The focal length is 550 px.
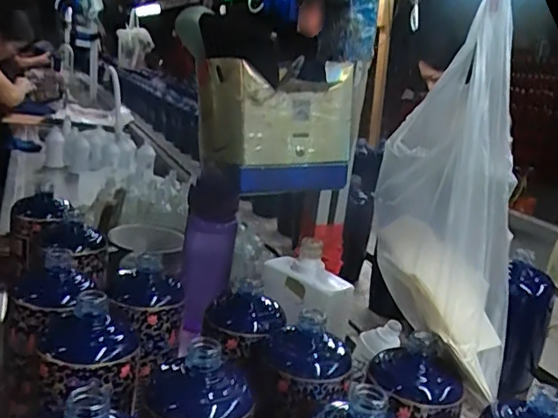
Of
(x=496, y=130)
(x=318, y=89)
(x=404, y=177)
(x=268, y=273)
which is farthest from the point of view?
(x=268, y=273)

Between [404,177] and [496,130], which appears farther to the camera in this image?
[404,177]

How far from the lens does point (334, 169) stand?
0.626 meters

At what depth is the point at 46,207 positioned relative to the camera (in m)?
0.759

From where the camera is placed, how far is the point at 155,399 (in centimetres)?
39.7

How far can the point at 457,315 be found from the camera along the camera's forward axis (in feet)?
1.465

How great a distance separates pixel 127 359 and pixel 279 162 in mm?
250

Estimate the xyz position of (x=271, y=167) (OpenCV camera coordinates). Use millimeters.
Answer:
(-7, -44, 579)

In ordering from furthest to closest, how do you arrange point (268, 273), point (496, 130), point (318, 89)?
point (268, 273), point (318, 89), point (496, 130)

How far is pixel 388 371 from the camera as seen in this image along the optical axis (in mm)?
476

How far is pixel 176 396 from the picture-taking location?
1.282ft

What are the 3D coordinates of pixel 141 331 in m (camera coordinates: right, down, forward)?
(-0.134, 0.119, 0.536)

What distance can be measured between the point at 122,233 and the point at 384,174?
582 millimetres

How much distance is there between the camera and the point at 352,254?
1.011m

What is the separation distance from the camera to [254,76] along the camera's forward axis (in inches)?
21.85

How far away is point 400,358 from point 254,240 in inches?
19.95

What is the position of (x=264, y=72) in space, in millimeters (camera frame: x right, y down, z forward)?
(-14, -137, 551)

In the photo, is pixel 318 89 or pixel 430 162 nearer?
pixel 430 162

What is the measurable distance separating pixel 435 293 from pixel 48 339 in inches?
12.62

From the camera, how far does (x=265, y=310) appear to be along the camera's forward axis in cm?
53.5

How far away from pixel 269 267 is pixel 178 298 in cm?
11.7

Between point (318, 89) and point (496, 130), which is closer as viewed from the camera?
point (496, 130)

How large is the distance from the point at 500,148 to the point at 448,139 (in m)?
0.041
